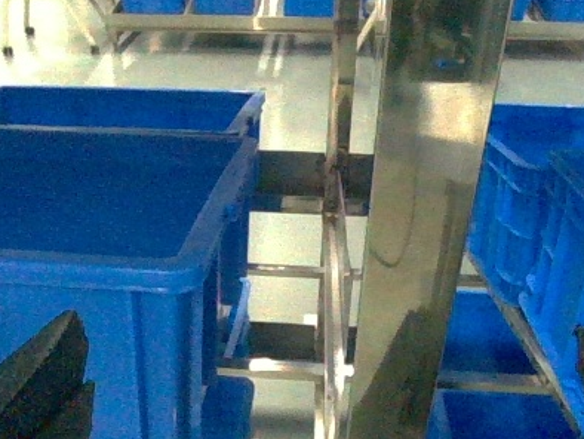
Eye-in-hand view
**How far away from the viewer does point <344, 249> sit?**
Maybe 76.3 cm.

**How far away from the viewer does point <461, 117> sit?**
Maybe 20.3 cm.

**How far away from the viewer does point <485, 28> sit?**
Maybe 18.6 cm.

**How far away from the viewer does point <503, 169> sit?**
Maybe 67.0 cm.

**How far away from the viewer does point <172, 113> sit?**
Maybe 100.6 cm.

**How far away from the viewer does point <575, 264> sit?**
Maybe 50.6 cm.

